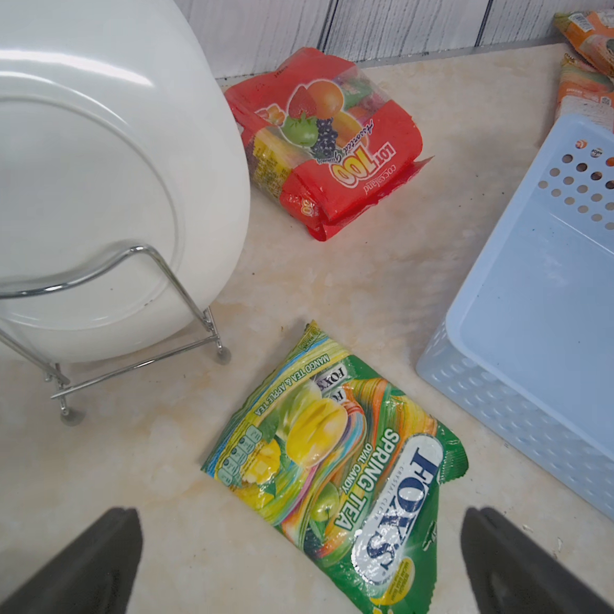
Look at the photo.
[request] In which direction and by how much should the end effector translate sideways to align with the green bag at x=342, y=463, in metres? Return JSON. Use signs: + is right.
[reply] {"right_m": 0.036}
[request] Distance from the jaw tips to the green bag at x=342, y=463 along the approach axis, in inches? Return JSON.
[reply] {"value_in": 4.4}
